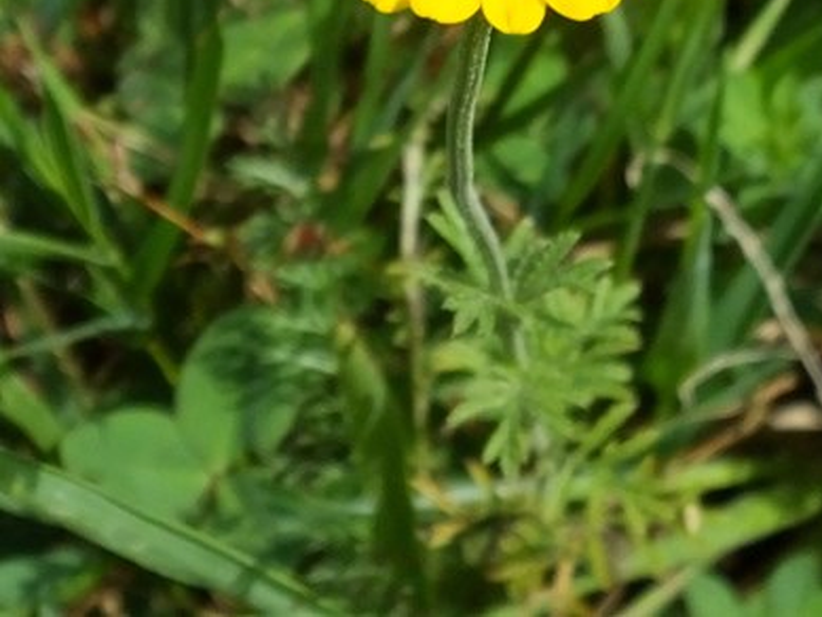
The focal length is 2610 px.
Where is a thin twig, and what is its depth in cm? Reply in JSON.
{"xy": [810, 366], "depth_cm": 25.4}
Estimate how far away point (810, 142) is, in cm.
26.1
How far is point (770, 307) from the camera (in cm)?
26.1
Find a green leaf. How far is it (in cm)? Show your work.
Position in the image: (235, 391)
Edges: (222, 470), (250, 309)
Apparent span = √((250 - 222)² + (470 - 309)²) = 163 px
Physical span ≈ 1.5 cm
Distance from the camera = focal length · physical span / apparent span = 2610 · 1.5 / 163 = 24.0 cm
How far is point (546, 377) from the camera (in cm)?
22.5
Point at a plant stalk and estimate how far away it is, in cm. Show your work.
Position in the image: (465, 167)
Edges: (465, 28), (520, 362)
Apparent span = √((520 - 465)² + (362 - 28)²) = 338 px
Physical span ≈ 2.5 cm
Distance from the camera = focal length · physical span / apparent span = 2610 · 2.5 / 338 = 19.3 cm
